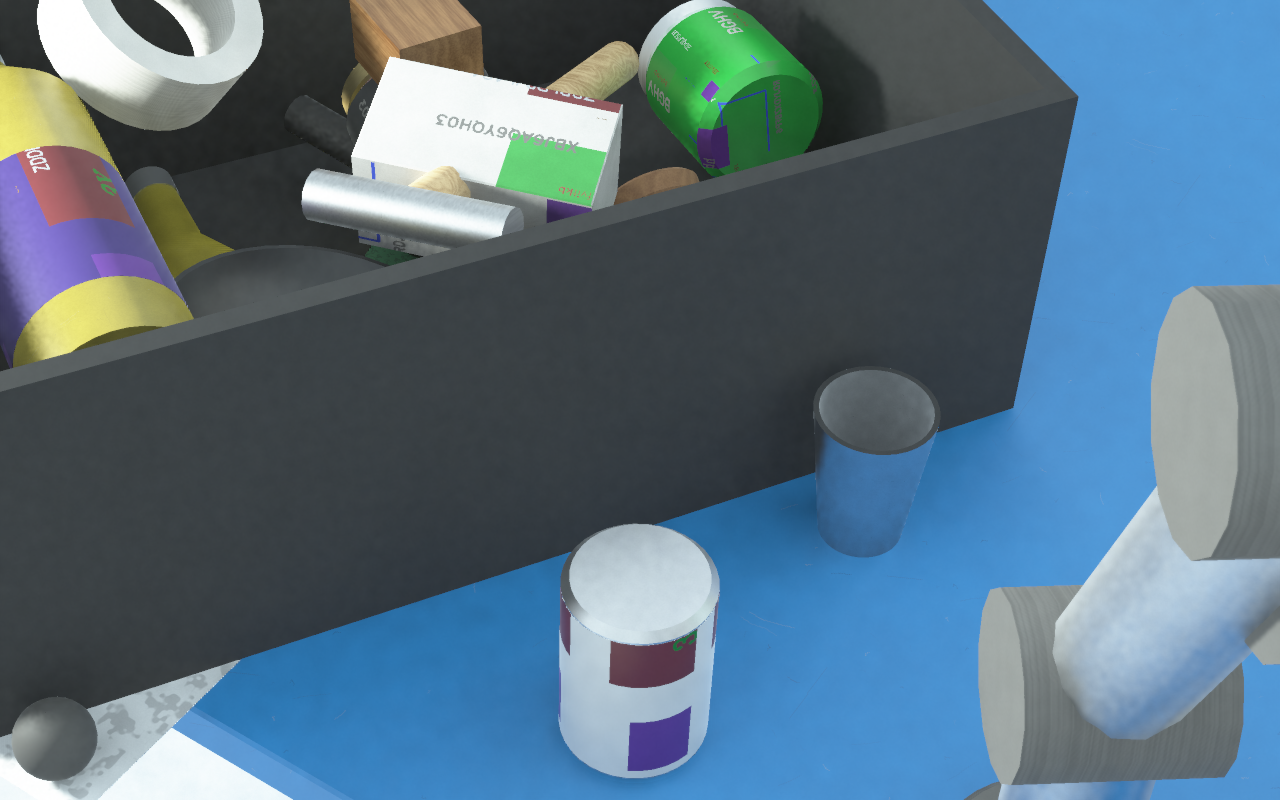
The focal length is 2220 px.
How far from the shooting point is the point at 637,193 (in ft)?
4.024

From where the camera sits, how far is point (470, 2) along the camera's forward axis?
55.42 inches

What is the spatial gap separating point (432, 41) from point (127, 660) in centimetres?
36.7

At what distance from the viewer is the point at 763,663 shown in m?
1.132

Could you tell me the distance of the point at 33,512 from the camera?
3.265 feet

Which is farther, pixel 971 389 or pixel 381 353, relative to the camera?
pixel 971 389

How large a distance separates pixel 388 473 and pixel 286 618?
0.328 ft

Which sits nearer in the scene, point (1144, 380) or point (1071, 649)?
point (1071, 649)

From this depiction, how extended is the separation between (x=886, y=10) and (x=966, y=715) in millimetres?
405

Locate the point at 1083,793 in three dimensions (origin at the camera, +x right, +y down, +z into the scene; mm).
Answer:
(184, 163, 918)

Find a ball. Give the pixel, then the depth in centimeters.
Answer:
[54,739], 103.9 centimeters

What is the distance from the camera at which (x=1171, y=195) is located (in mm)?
1420

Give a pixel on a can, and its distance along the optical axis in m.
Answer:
[636,649], 1.005 m

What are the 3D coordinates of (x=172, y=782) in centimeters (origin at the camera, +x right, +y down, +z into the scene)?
(-43.9, 35.9, 208.0)

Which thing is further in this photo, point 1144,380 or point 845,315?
point 1144,380

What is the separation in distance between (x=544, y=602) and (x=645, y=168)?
14.44 inches

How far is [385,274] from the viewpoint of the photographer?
1.004 meters

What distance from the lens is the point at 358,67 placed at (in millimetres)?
1277

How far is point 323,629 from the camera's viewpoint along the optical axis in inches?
44.70
